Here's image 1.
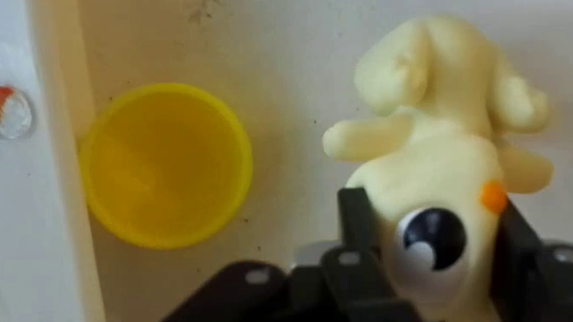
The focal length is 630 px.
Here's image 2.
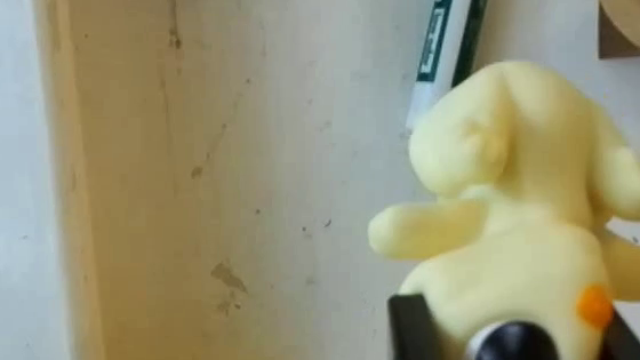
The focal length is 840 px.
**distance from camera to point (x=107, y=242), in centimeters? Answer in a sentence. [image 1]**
From the lens, point (x=107, y=242) is about 28.0cm away.

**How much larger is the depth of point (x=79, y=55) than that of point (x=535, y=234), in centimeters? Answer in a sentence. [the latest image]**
From the camera, point (x=79, y=55) is more distant than point (x=535, y=234) by 18.0cm.

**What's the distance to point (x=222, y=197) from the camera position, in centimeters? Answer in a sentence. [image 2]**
The photo places point (x=222, y=197) at a depth of 31.8cm.

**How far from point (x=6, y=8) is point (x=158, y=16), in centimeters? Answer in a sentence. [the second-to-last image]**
The straight-line distance between point (x=158, y=16) and point (x=6, y=8) is 7.3cm.

